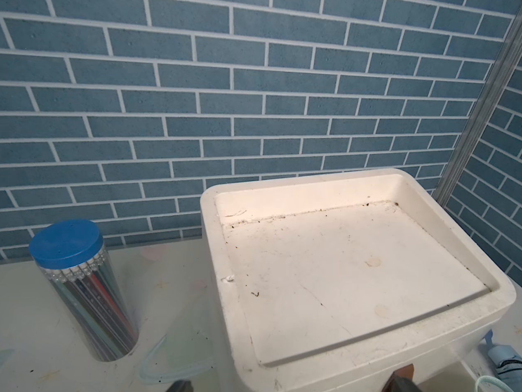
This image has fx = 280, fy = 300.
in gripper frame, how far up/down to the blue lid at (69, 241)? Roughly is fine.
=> 0.07 metres down
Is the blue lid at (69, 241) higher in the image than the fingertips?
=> Yes
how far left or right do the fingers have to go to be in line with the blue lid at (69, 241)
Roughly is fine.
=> 0.25 metres to the left
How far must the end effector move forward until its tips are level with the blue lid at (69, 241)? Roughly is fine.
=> Roughly 0.21 metres
